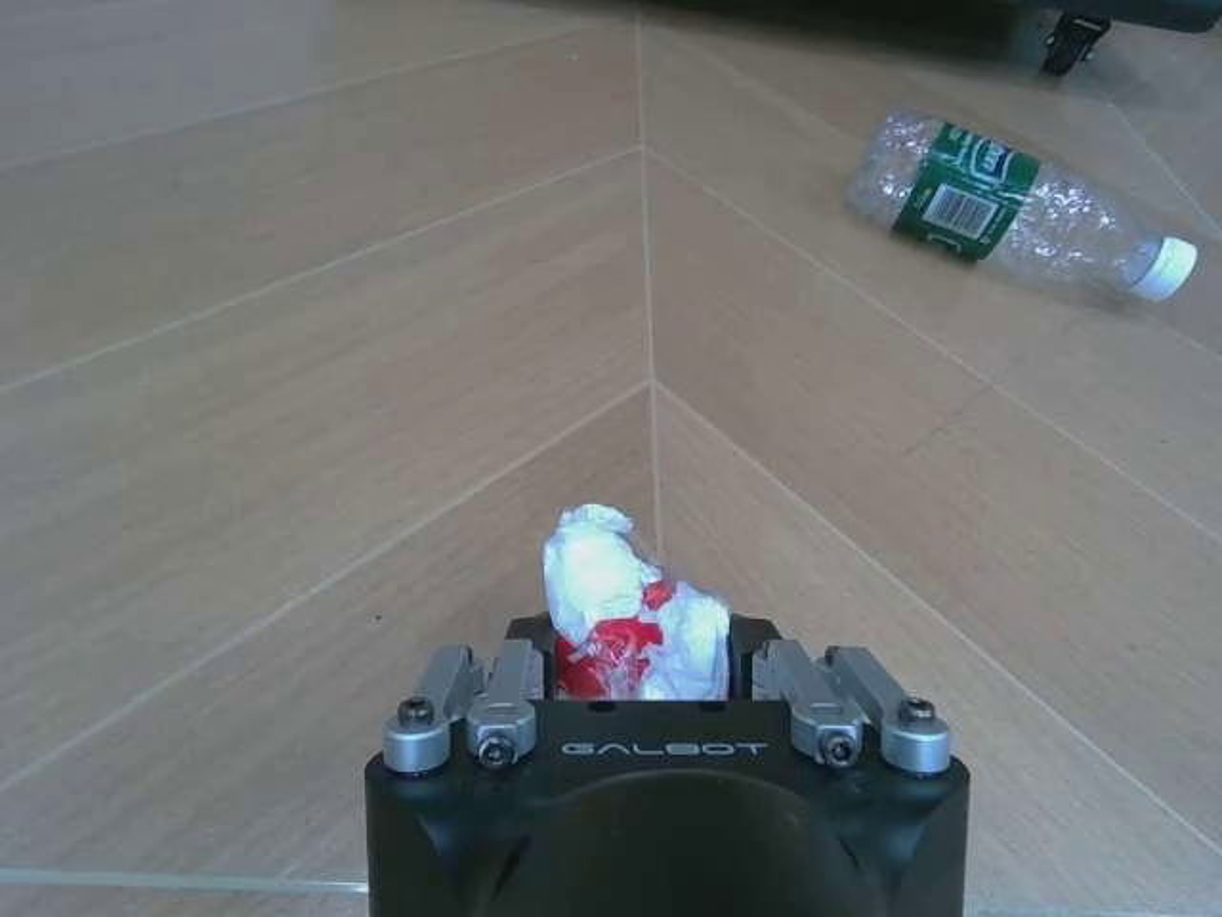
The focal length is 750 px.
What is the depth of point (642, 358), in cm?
33.2
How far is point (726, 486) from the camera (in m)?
0.295
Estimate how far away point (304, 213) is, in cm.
35.8
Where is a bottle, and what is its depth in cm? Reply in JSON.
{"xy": [940, 182], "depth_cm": 39.3}
